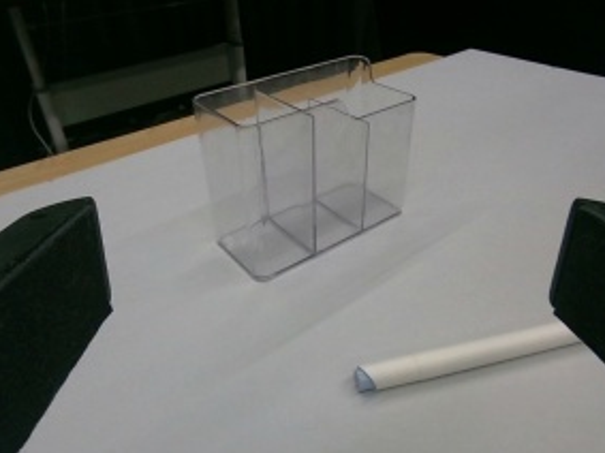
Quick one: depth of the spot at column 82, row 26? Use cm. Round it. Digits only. 169
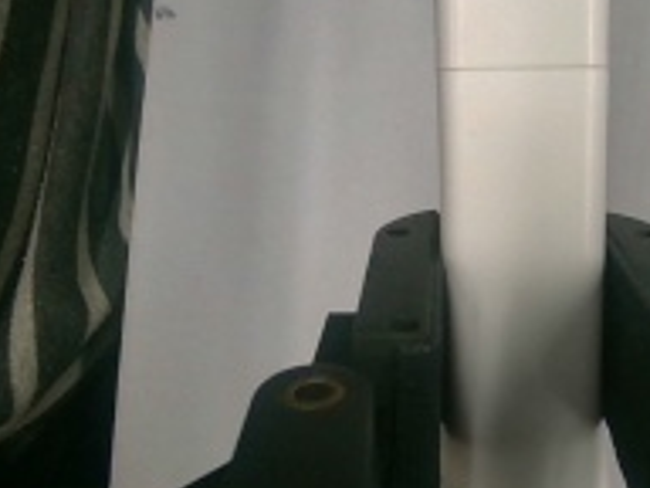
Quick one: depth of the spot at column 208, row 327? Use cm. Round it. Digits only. 22
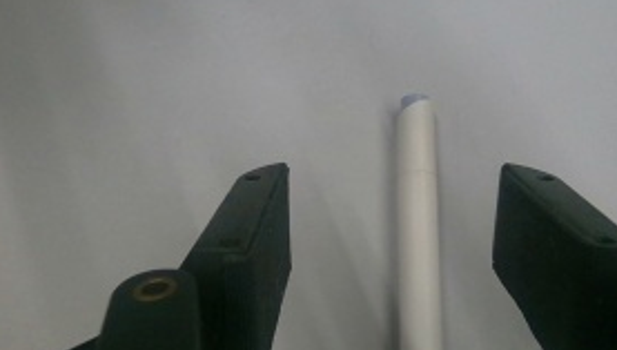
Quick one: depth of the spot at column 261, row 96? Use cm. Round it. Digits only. 17
